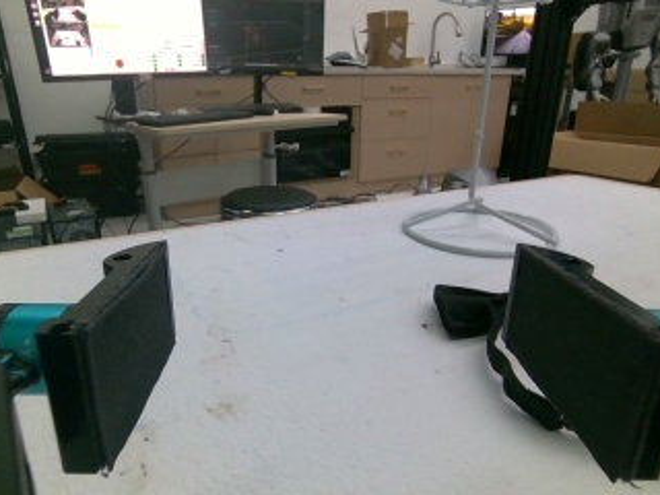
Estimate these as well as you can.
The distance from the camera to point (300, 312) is 0.278 m.
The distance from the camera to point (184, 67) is 1.663 m.
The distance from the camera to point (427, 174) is 3.329 m.
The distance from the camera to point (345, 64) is 2.919 m.
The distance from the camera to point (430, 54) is 3.320 m.
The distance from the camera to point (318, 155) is 2.863 m.
